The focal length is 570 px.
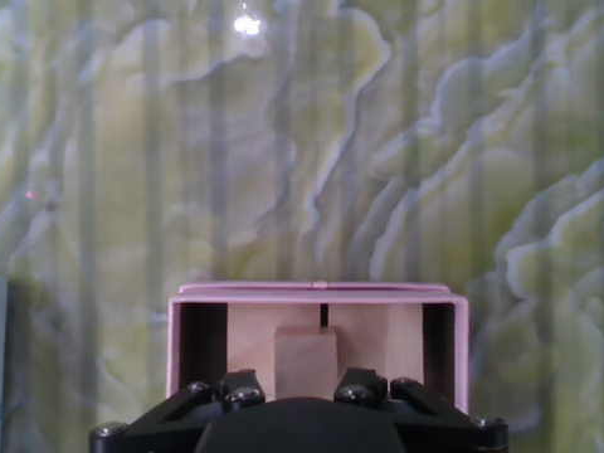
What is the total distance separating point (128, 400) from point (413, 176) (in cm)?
22.0

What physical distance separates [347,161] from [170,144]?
109 millimetres

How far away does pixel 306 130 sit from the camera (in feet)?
1.146

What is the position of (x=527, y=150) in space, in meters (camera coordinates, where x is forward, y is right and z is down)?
(0.350, 0.140, -0.047)

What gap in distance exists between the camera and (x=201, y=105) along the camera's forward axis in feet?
1.146

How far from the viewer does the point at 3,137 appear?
0.349m

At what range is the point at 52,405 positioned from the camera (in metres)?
0.348

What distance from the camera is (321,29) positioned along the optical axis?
350 millimetres

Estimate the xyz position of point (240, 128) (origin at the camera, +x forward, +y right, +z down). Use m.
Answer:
(0.349, -0.038, -0.060)

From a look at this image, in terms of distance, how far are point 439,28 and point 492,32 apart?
0.108 ft

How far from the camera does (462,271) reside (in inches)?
13.74

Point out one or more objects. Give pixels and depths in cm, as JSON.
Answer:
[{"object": "small tan cube", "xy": [307, 360], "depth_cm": 26.6}, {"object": "pink box", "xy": [313, 298], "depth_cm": 27.8}]

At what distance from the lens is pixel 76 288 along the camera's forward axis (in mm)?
348

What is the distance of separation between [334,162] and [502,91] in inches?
4.46

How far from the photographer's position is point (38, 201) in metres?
0.349
